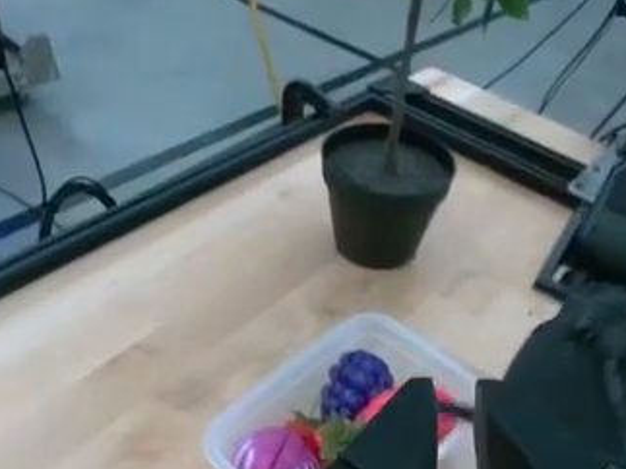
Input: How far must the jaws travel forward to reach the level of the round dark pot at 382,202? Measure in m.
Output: 0.431
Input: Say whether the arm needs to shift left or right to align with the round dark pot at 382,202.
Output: left
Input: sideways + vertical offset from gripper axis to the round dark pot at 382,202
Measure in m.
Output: 0.029 left / 0.047 down
